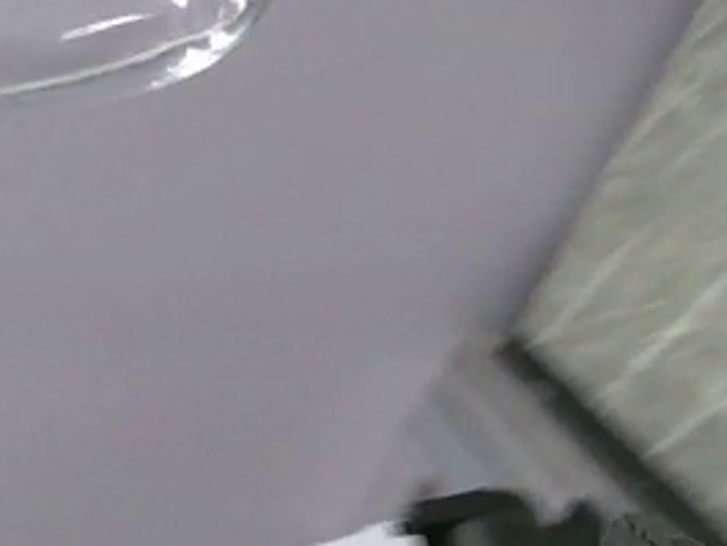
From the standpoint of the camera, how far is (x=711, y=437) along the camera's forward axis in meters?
0.563

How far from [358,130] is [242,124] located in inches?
2.95

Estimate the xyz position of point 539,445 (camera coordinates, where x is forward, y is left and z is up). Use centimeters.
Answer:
(67.4, -11.0, -10.9)

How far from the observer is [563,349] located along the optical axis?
694 mm

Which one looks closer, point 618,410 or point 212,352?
point 618,410

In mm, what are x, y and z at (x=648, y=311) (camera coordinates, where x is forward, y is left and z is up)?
(641, -167, -24)

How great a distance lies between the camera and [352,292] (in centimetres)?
74.5

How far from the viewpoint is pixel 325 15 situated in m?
0.670

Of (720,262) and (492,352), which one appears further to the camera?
(492,352)

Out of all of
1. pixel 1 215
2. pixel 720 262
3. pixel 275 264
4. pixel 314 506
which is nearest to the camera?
pixel 720 262

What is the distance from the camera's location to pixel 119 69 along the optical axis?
241 millimetres

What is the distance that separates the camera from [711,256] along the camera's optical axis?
61.3 cm

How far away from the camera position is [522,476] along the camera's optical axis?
26.48 inches

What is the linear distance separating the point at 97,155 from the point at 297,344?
0.188 meters

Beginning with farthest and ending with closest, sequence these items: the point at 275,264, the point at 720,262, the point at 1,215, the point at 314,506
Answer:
1. the point at 314,506
2. the point at 275,264
3. the point at 1,215
4. the point at 720,262

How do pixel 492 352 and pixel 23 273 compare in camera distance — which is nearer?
pixel 23 273

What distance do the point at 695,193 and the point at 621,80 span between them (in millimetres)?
132

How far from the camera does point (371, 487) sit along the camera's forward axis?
2.657 ft

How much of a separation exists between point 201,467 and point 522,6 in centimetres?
37.7

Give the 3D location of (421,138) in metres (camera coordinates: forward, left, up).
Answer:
(0.719, -0.037, 0.086)

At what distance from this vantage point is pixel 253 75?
670mm

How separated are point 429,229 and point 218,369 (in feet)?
0.566

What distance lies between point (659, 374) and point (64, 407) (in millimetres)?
381
